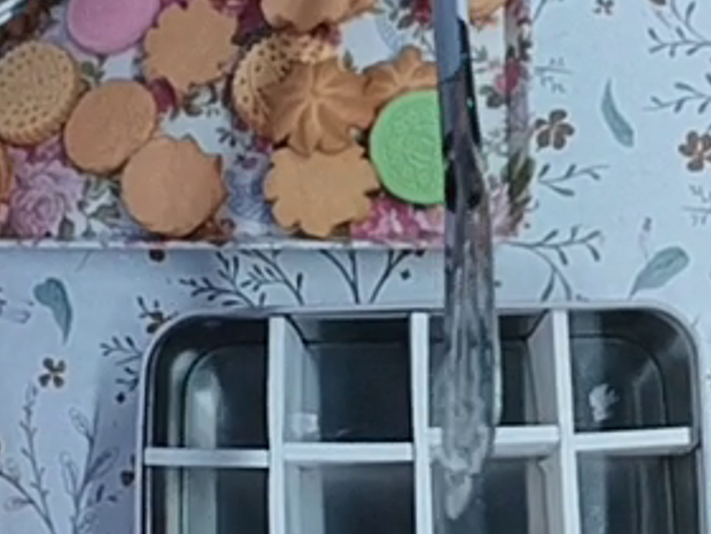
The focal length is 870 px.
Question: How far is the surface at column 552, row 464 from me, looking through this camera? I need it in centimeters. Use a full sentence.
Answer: Relative to the camera, the surface at column 552, row 464 sits at a depth of 27.2 cm.

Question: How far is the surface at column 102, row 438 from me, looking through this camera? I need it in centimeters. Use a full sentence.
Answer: Relative to the camera, the surface at column 102, row 438 sits at a depth of 32.5 cm.

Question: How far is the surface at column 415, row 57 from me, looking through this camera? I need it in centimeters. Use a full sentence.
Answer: Relative to the camera, the surface at column 415, row 57 sits at a depth of 35.3 cm.

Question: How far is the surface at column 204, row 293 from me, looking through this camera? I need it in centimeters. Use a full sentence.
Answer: Relative to the camera, the surface at column 204, row 293 sits at a depth of 33.9 cm.

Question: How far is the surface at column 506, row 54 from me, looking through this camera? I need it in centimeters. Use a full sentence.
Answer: Relative to the camera, the surface at column 506, row 54 sits at a depth of 35.7 cm.

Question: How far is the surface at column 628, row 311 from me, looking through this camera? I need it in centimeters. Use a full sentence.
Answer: Relative to the camera, the surface at column 628, row 311 sits at a depth of 27.4 cm.

